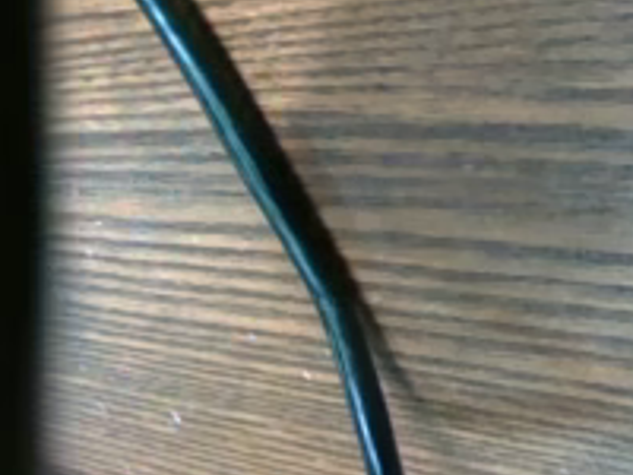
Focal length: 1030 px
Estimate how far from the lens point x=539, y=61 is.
about 101 mm
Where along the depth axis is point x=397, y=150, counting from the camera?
about 120 mm
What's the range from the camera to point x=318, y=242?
about 139 mm
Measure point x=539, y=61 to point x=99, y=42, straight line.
about 65 mm
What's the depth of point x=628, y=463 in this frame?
about 132 mm
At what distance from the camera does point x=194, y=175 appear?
about 146 mm
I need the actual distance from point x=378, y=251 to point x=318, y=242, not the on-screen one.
about 9 mm
